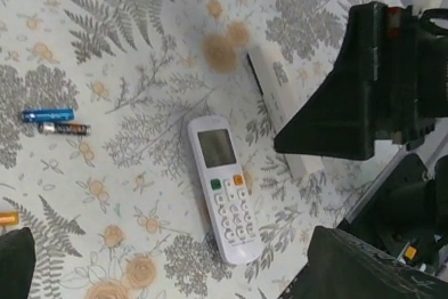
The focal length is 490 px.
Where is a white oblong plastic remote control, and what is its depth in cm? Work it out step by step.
Location: (209, 132)
Opposite edges: (206, 116), (244, 263)
Apparent size = √((244 − 206)² + (263 − 116)²) = 152 px
True size ≈ 14.5 cm
Depth = focal length × true size / apparent size = 490 × 14.5 / 152 = 46.7 cm
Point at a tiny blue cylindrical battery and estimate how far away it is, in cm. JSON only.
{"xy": [34, 115], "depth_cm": 40.6}
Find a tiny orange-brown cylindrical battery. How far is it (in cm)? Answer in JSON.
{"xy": [5, 218], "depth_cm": 37.6}
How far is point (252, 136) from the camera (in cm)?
52.9
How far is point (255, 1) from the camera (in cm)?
58.3
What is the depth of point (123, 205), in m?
0.435
